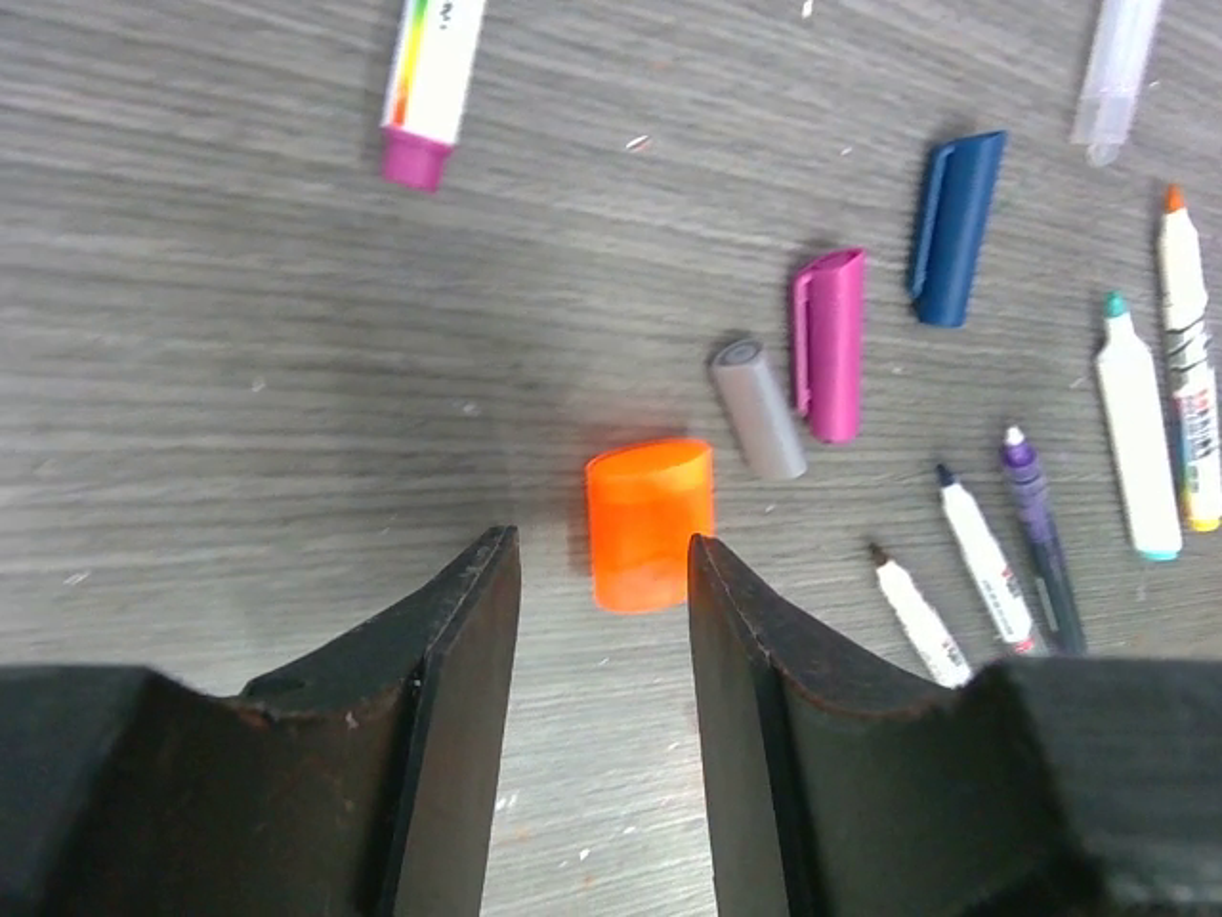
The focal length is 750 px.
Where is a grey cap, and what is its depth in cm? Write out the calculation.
Pixel: (749, 390)
Endpoints: (730, 343), (785, 478)
Size in the image = sqrt((785 - 730)^2 + (478 - 343)^2) = 146 px
True size: about 3.2 cm
Depth = focal length * true size / size in the image = 750 * 3.2 / 146 = 16.4 cm
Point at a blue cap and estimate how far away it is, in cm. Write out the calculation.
Pixel: (965, 167)
Endpoints: (928, 323), (970, 139)
Size in the image = sqrt((970 - 928)^2 + (323 - 139)^2) = 189 px
True size: about 3.9 cm
Depth = focal length * true size / size in the image = 750 * 3.9 / 189 = 15.5 cm
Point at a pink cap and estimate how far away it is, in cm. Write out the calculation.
Pixel: (829, 287)
Endpoints: (828, 255), (828, 442)
Size in the image = 442 - 255 = 187 px
True size: about 4.1 cm
Depth = focal length * true size / size in the image = 750 * 4.1 / 187 = 16.4 cm
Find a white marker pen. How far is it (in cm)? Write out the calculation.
Pixel: (440, 29)
Endpoints: (388, 82), (465, 98)
Size in the image = sqrt((465 - 388)^2 + (98 - 82)^2) = 79 px
True size: about 1.1 cm
Depth = focal length * true size / size in the image = 750 * 1.1 / 79 = 10.4 cm
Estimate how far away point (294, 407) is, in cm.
12.5
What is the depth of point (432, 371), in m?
0.133
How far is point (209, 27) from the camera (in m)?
0.102
